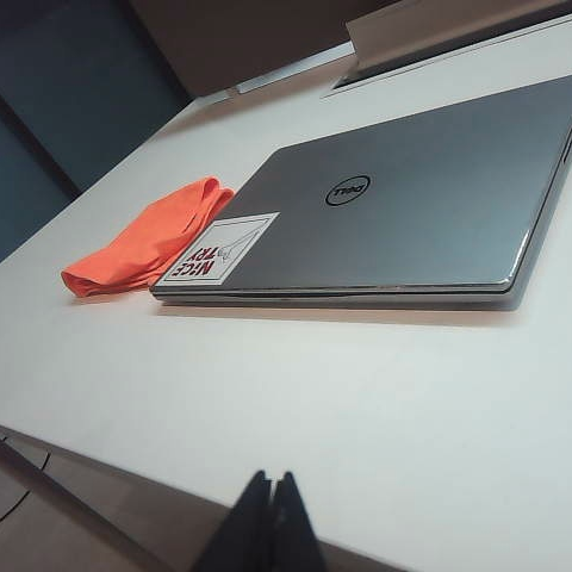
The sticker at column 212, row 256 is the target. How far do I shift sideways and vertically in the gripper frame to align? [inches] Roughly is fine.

4 inches left, 6 inches down

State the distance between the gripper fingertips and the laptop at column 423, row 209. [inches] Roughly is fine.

11 inches

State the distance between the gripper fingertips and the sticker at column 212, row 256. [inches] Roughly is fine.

15 inches

